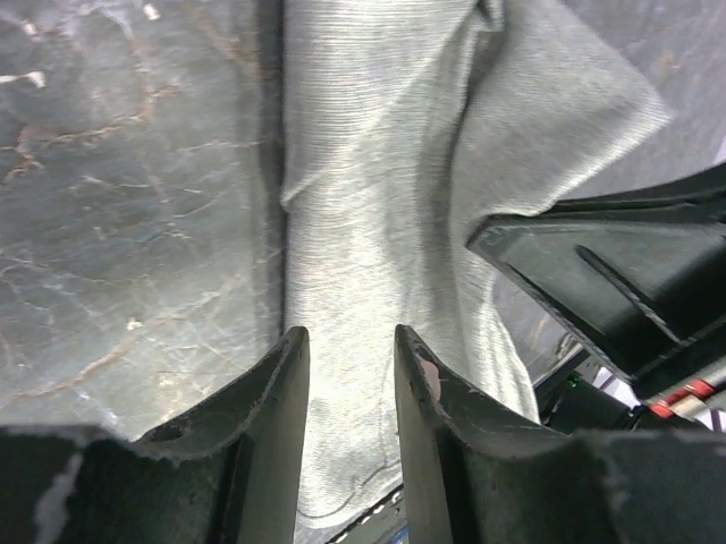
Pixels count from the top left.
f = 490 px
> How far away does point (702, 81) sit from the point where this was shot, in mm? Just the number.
417
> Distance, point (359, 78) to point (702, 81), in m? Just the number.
0.411
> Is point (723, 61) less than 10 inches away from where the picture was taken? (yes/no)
no
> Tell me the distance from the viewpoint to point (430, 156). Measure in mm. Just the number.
201
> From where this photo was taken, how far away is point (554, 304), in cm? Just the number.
18.0
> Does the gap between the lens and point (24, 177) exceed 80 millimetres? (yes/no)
yes
